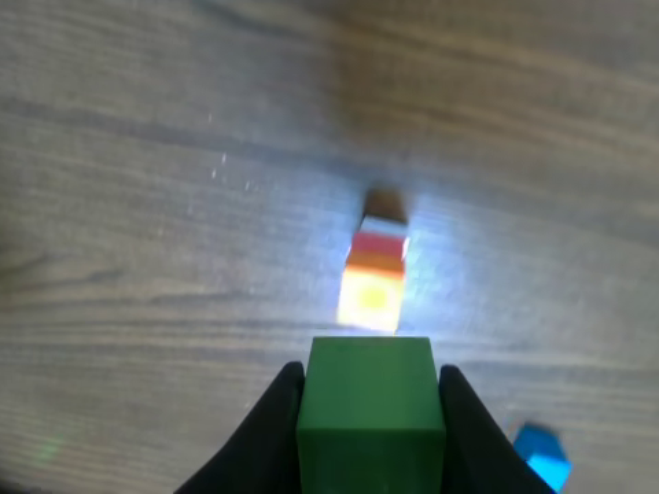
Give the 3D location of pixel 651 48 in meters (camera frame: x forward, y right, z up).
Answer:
(0.213, 0.162, 0.100)

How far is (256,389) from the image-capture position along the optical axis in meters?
0.300

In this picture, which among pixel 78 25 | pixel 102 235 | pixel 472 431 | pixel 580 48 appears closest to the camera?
pixel 472 431

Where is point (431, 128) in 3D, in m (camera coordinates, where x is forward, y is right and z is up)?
(0.238, 0.055, 0.064)

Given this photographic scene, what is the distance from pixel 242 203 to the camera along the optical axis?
266mm

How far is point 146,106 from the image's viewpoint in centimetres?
25.9

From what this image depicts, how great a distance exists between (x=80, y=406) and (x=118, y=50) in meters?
0.237

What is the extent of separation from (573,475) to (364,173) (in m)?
0.243

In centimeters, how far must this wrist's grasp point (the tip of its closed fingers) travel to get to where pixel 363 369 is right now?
1.1

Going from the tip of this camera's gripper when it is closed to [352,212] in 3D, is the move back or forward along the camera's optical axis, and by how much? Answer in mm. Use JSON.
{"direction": "forward", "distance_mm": 158}

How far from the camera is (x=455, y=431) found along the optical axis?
7.3 centimetres

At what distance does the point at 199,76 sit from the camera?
25.0cm

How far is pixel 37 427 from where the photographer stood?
0.337 metres

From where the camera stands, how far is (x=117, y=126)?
0.265m

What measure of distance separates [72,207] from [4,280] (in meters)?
0.074

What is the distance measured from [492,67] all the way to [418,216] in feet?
0.284

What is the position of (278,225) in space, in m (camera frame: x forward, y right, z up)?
(0.266, -0.029, 0.012)

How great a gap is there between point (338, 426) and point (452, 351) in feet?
0.689

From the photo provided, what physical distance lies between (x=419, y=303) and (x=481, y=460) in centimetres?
20.4

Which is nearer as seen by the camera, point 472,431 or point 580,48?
point 472,431

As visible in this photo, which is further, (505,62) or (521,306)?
(521,306)

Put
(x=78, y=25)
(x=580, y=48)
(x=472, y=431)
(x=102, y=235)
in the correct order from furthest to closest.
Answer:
(x=102, y=235) → (x=78, y=25) → (x=580, y=48) → (x=472, y=431)

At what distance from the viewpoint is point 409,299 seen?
0.266 meters

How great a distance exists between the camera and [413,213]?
252 mm

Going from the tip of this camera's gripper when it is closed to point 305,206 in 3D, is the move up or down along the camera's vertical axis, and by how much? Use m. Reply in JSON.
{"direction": "up", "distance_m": 0.055}

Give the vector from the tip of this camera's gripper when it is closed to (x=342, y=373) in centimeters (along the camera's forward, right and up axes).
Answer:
(-0.9, -0.6, 0.6)

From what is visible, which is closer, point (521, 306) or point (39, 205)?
point (521, 306)
